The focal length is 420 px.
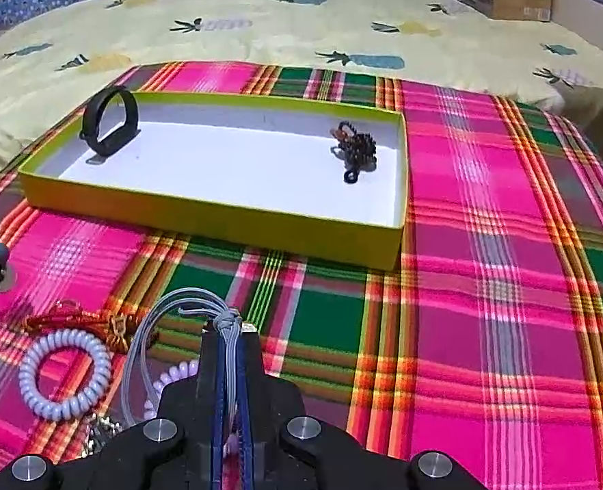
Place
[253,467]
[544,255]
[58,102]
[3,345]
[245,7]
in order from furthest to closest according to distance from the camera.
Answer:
[245,7], [58,102], [544,255], [3,345], [253,467]

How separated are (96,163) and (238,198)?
140mm

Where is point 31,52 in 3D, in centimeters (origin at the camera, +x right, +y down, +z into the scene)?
(-68.6, -51.4, 84.9)

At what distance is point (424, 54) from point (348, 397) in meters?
0.78

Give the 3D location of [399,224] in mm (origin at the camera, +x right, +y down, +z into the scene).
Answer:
(58, -12, 243)

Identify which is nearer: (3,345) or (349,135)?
(3,345)

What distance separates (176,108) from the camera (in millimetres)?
370

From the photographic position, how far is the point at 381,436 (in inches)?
6.98

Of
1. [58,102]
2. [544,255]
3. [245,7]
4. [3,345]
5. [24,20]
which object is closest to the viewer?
[3,345]

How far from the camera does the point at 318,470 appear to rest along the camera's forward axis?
69 mm

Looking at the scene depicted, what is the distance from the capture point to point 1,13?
107.8cm

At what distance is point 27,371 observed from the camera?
17.7 centimetres

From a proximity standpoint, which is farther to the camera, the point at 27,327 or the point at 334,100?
the point at 334,100

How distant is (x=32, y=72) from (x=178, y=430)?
0.93 meters

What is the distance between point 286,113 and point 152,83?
0.21 metres

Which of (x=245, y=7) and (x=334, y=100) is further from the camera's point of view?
(x=245, y=7)

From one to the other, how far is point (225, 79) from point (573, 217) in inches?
15.33

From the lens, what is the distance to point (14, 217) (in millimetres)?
273

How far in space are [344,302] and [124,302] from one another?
0.12m

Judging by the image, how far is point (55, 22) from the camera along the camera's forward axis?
3.368 ft

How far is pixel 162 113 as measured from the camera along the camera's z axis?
0.38 metres

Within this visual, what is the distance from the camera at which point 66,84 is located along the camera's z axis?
63.6 centimetres

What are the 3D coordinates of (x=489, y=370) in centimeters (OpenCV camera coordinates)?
(10.4, 6.6, 20.4)
